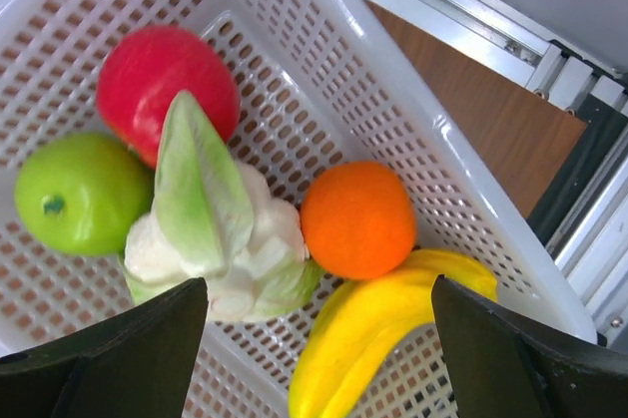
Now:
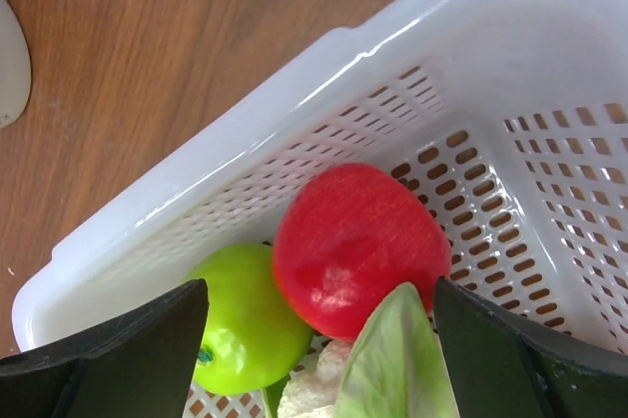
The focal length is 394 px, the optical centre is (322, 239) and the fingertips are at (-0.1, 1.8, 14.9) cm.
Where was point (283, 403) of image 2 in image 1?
[127, 242]
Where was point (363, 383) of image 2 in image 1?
[171, 177]
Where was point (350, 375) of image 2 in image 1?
[162, 174]
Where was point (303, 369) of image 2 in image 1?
[144, 213]
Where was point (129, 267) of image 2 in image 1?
out of view
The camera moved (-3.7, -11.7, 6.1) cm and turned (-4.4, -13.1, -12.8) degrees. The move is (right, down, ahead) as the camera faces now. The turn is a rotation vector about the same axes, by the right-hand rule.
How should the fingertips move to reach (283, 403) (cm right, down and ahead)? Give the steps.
Same point in image 1: (127, 242)
Lens distortion: small
With the camera's turn undone = (127, 242) rotated by (4.4, 13.1, 12.8) degrees = (235, 182)
Parallax in y = 182 - 403 = -221 px
Pixels from centre = 182 - 239 = -57 px
Depth = (focal length * move down - pixels from centre * move ahead) / parallax = (394 * (-11.7) - (-57) * 6.1) / (-221) = (-4609.8 - (-347.7)) / (-221) = -4262.1 / (-221) = 19.3 cm
Right of the camera = (x - centre x) * depth / focal length = (283 - 322) * 19.3 / 394 = -1.9 cm
Down from the camera = (y - centre y) * depth / focal length = (403 - 239) * 19.3 / 394 = 8.0 cm
Offset = (right, down, depth) - fingertips = (-1.9, 8.0, 19.3) - (-0.1, 1.8, 14.9) = (-1.8, 6.2, 4.4) cm
Between the fingers? no
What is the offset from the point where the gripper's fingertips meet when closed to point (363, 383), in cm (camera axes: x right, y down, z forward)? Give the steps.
Same point in image 1: (171, 177)
Lens distortion: small
With the camera's turn undone = (171, 177) rotated by (4.4, 13.1, 12.8) degrees = (285, 129)
Parallax in y = 129 - 383 = -254 px
Pixels from centre = 129 - 239 = -110 px
Depth = (focal length * move down - pixels from centre * move ahead) / parallax = (394 * (-11.7) - (-110) * 6.1) / (-254) = (-4609.8 - (-671)) / (-254) = -3938.8 / (-254) = 15.5 cm
Right of the camera = (x - centre x) * depth / focal length = (363 - 322) * 15.5 / 394 = 1.6 cm
Down from the camera = (y - centre y) * depth / focal length = (383 - 239) * 15.5 / 394 = 5.7 cm
Offset = (right, down, depth) - fingertips = (1.6, 5.7, 15.5) - (-0.1, 1.8, 14.9) = (1.7, 3.9, 0.6) cm
Between the fingers? no
